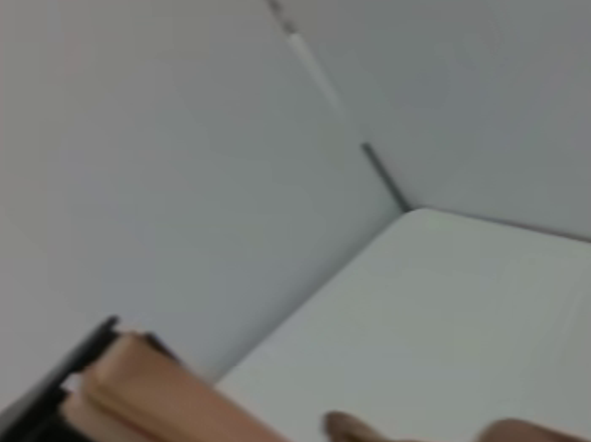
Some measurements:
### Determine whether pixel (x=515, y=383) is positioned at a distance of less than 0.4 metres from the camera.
no

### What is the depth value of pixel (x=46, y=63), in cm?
roughly 78.1 centimetres

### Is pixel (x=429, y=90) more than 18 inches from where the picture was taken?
yes

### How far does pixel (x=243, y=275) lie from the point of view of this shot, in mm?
roughly 872 millimetres

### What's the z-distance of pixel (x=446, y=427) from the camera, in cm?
roughly 62.2 centimetres

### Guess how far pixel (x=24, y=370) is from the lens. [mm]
roughly 803 millimetres

